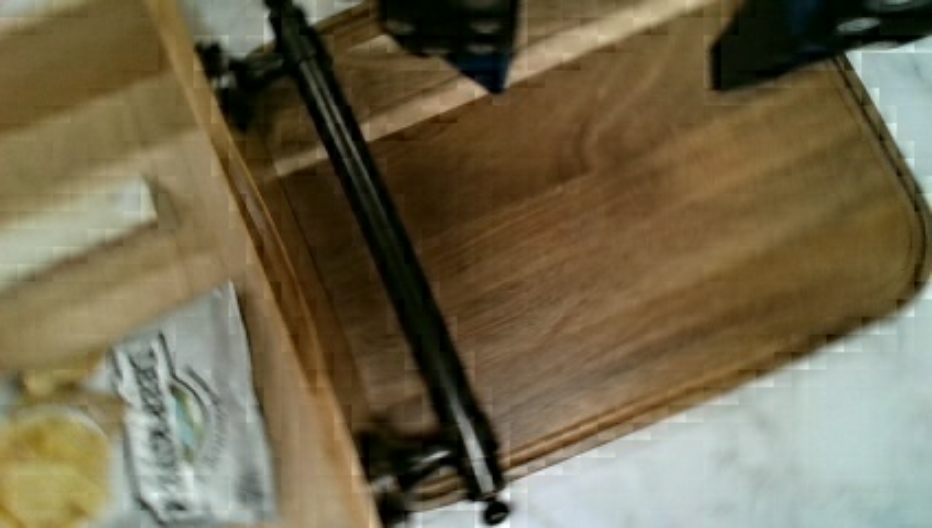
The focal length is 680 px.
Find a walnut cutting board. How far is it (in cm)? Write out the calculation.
Position in the image: (669, 227)
Edges: (596, 53), (736, 383)
Size in pixels = √((736 - 596)² + (383 - 53)²) = 358 px
Physical size ≈ 22.2 cm
Distance from the camera = focal length · physical size / size in pixels = 680 · 22.2 / 358 = 42.2 cm
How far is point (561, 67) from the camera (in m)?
0.436
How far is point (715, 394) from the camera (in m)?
0.399
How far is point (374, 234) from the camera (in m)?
0.343
